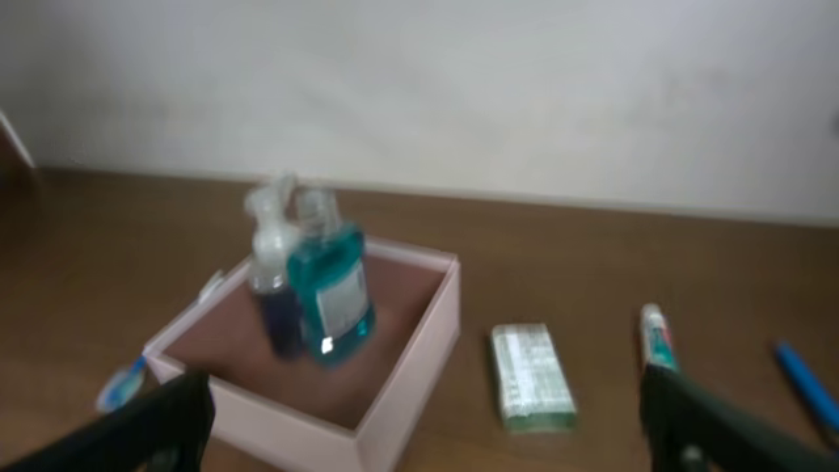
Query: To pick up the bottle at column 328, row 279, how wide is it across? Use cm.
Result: 6.9
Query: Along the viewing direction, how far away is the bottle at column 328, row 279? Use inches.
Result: 14.2
